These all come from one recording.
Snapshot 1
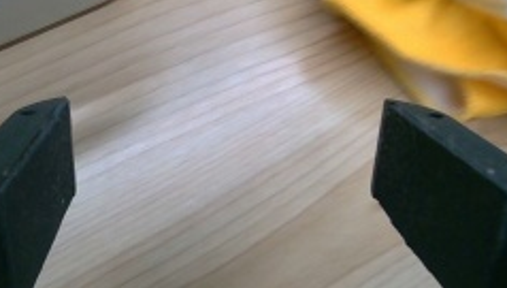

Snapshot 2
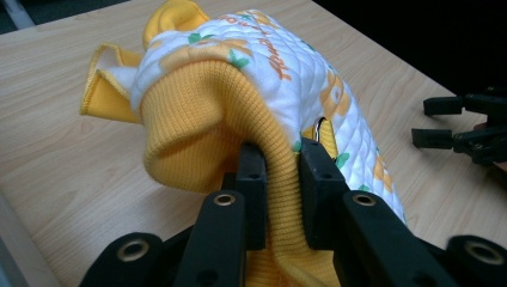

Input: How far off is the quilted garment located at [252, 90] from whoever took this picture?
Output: 87 millimetres.
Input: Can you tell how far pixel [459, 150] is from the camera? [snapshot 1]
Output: 83 millimetres.
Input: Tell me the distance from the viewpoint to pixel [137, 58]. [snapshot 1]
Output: 157 millimetres.
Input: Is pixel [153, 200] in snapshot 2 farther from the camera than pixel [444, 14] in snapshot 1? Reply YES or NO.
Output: YES.
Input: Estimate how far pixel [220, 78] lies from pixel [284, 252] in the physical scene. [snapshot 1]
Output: 61 millimetres.
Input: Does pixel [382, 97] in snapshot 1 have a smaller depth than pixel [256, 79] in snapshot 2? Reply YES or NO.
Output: NO.
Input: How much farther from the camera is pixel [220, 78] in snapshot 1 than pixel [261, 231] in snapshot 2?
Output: 82 millimetres.
